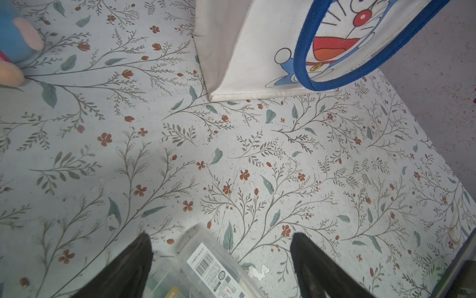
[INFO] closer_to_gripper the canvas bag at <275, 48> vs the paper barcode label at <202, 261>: the paper barcode label
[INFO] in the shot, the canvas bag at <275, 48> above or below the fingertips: above
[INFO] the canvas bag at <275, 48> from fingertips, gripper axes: right by 0.06 meters / up by 0.10 meters / forward by 0.18 meters
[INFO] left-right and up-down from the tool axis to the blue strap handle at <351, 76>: right by 0.19 meters / up by 0.06 meters
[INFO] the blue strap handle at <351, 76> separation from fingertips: 0.29 meters
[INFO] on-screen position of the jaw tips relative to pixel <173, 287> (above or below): above
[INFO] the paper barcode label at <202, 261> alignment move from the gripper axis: left by 0.03 meters / down by 0.10 meters
